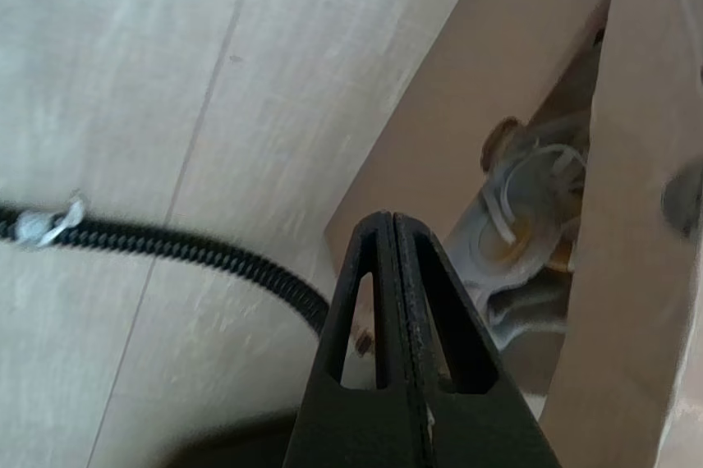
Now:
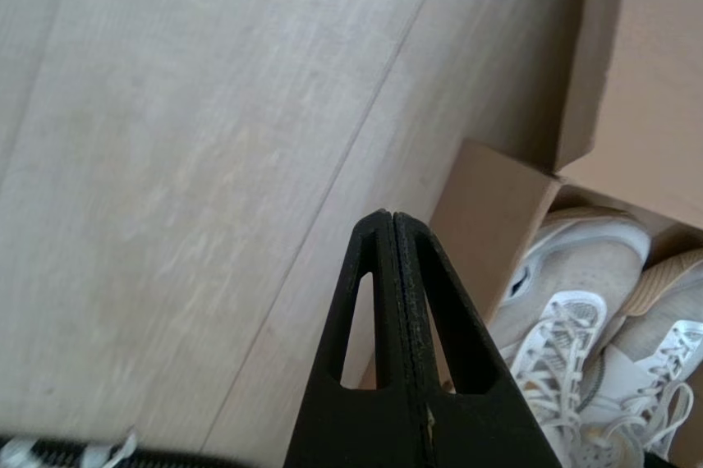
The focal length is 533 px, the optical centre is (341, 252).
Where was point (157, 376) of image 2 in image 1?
[94, 122]
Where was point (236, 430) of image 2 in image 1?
[207, 197]
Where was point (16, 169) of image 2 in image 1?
out of view
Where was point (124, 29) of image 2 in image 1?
out of view
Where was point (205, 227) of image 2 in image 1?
out of view
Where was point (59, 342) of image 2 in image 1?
out of view
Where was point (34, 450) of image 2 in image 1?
out of view
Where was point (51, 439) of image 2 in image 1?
out of view
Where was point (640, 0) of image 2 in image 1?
out of view
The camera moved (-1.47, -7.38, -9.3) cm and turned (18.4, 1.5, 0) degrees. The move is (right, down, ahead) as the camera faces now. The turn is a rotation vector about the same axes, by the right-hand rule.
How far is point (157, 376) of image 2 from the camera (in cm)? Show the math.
Match in image 1: (94, 122)
Lens distortion: small
With the camera's turn undone = (94, 122) rotated by (-18.4, -1.5, 0) degrees = (83, 295)
Parallax in y = 295 - 376 = -81 px
Pixels from centre = 295 - 252 = 43 px
Depth = (focal length * move down - pixels from centre * move ahead) / parallax = (533 * (-7.38) - 43 * (-9.3)) / (-81) = (-3933.54 - (-399.9)) / (-81) = -3533.64 / (-81) = 43.6 cm
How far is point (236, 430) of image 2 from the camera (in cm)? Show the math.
Match in image 1: (207, 197)
Lens distortion: small
With the camera's turn undone = (207, 197) rotated by (-18.4, -1.5, 0) degrees = (189, 370)
Parallax in y = 370 - 430 = -60 px
Pixels from centre = 370 - 252 = 118 px
Depth = (focal length * move down - pixels from centre * move ahead) / parallax = (533 * (-7.38) - 118 * (-9.3)) / (-60) = (-3933.54 - (-1097.4)) / (-60) = -2836.14 / (-60) = 47.3 cm
